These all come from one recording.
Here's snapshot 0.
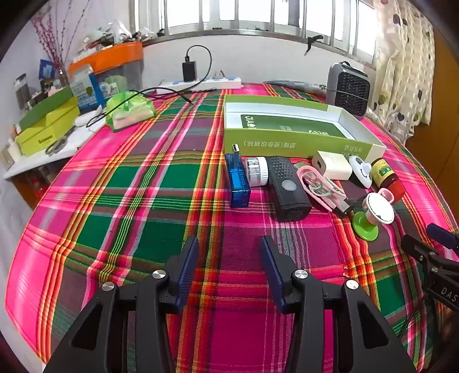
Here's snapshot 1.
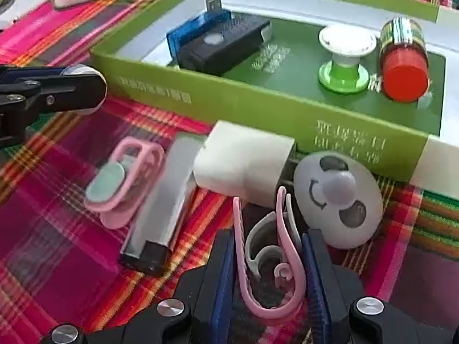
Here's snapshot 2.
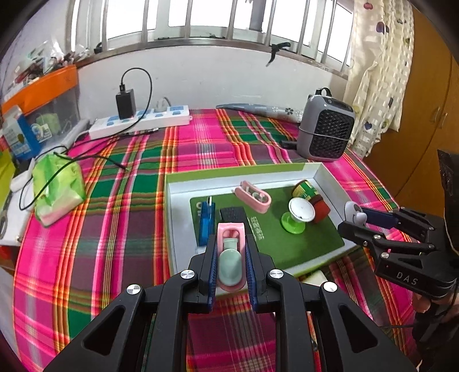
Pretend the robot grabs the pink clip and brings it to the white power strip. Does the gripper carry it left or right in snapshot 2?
left
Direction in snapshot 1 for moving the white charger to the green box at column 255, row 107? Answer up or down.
up
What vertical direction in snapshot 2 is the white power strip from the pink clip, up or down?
up
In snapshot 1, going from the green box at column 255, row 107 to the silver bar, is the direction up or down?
down
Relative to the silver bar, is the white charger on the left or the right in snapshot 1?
right
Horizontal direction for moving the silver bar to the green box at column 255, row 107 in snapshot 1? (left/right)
right
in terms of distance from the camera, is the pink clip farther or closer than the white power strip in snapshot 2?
closer
